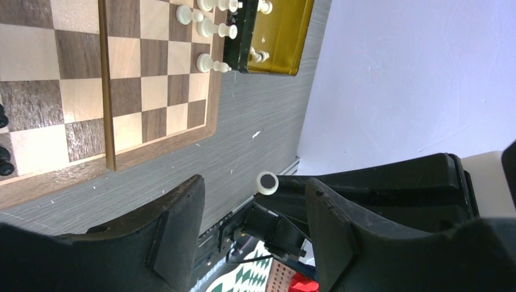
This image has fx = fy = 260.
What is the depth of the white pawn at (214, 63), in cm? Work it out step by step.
Physical span ≈ 3.2 cm
Edge pixels: (196, 63), (226, 63)
Span in the image = 226 - 196 = 30 px
Distance from the camera = focal length * physical span / span in the image = 260 * 3.2 / 30 = 27.7 cm
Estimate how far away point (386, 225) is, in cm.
7.2
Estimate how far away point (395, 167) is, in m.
0.171
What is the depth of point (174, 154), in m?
0.330
